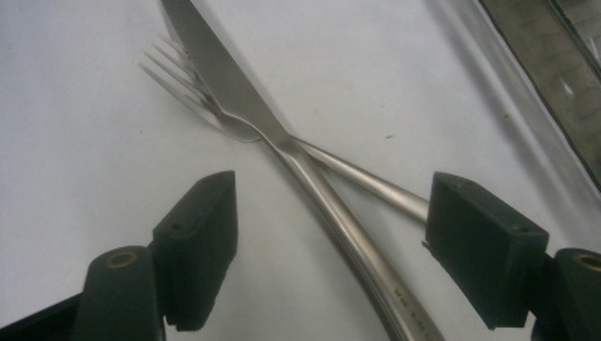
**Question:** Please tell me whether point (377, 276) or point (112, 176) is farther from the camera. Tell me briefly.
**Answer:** Point (112, 176) is deeper.

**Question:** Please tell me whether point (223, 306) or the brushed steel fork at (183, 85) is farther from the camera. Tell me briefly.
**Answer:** The brushed steel fork at (183, 85) is deeper.

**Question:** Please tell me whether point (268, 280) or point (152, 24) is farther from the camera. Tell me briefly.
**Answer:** Point (152, 24) is deeper.

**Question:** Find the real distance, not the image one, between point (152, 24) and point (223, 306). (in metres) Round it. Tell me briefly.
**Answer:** I'd say 0.15 metres.

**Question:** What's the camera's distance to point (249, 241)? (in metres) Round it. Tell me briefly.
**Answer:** Close to 0.14 metres.

